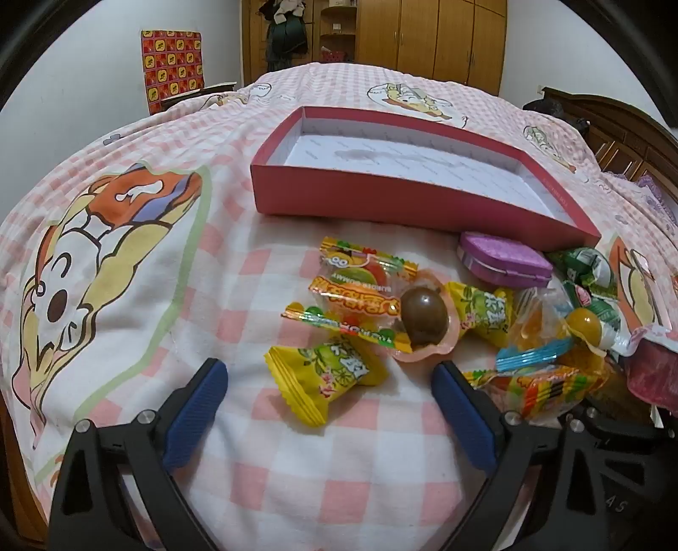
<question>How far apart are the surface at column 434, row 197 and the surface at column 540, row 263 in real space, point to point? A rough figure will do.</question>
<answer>Roughly 7 cm</answer>
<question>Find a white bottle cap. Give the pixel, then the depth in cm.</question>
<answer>White bottle cap not visible</answer>
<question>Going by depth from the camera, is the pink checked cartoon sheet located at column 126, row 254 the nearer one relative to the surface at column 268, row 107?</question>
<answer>Yes</answer>
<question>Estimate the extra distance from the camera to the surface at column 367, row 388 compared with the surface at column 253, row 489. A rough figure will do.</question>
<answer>Roughly 3 cm</answer>
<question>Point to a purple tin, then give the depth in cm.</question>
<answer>column 504, row 256, 11 cm</answer>
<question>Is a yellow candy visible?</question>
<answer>Yes</answer>
